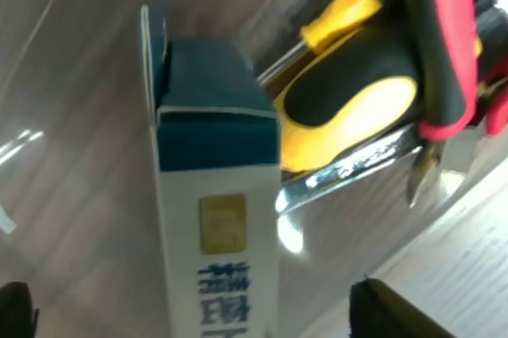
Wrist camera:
To get to the box seen at (213, 119), what vertical direction in the photo does the yellow-handled screwdriver seen at (356, 4) need to move in? Down
To come in line with the gripper, should the yellow-handled screwdriver seen at (356, 4) be moved right or left in this photo? Left
To get to the yellow-handled screwdriver seen at (356, 4), which way along the depth axis does the box seen at (213, 119) move, closer to the camera or farther from it? Farther
